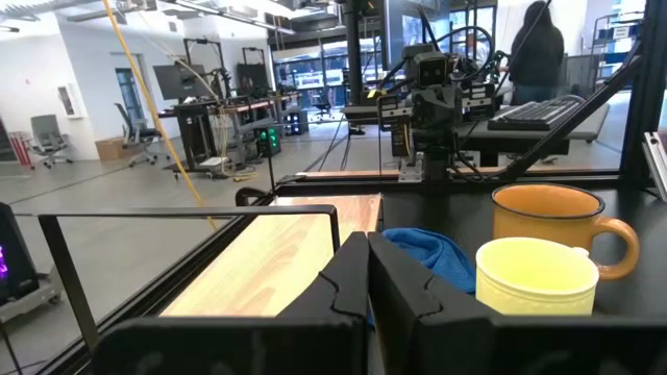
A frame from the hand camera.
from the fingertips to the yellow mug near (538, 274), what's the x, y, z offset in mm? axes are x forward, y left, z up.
(189, -170, -56)

